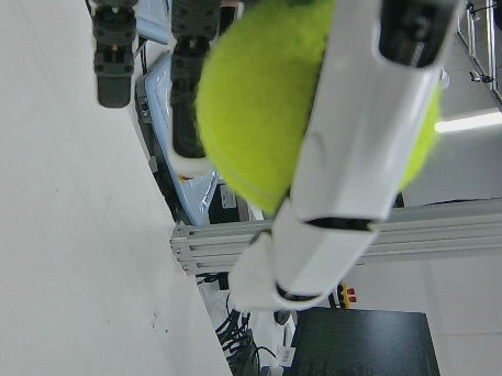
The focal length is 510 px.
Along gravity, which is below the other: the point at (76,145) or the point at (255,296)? point at (76,145)
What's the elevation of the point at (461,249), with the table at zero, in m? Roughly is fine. 0.36
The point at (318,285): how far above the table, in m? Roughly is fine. 0.28
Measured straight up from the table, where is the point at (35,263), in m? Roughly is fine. 0.00
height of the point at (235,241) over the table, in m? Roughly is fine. 0.09
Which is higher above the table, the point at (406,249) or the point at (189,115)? point at (406,249)
